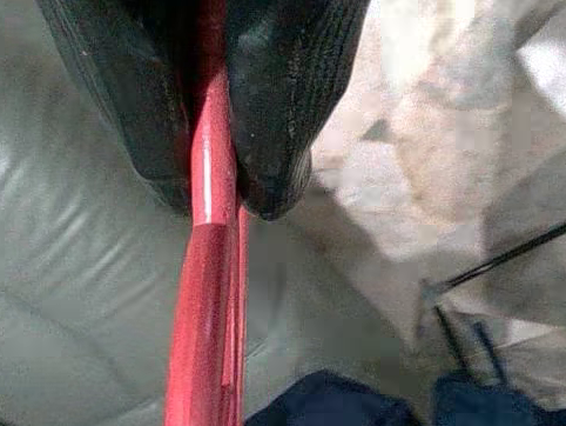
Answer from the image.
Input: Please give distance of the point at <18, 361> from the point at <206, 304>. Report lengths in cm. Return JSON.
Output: {"value_cm": 60.7}
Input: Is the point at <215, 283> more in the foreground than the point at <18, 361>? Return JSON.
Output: {"value": true}
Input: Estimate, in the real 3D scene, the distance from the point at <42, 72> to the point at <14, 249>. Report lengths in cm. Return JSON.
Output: {"value_cm": 18.4}
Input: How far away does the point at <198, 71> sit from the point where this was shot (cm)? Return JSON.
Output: {"value_cm": 6.6}
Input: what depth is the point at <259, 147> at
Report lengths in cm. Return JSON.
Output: {"value_cm": 6.7}
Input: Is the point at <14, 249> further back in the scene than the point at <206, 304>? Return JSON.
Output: {"value": true}
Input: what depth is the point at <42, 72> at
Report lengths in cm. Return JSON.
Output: {"value_cm": 48.1}
